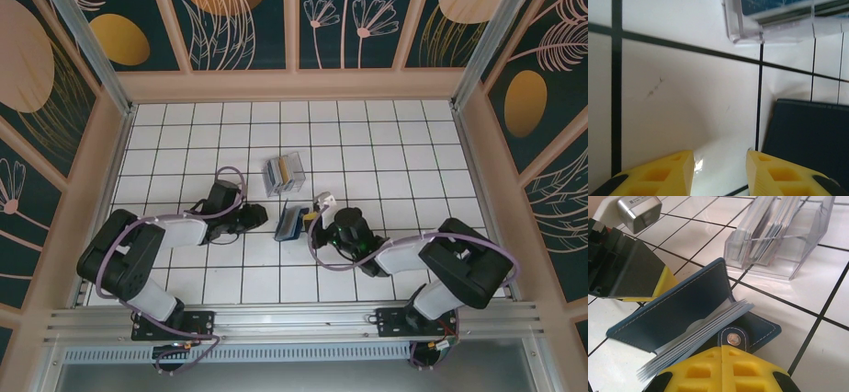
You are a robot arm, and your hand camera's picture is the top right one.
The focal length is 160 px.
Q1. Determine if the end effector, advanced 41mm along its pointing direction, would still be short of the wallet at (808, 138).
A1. no

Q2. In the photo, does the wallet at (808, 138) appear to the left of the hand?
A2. no

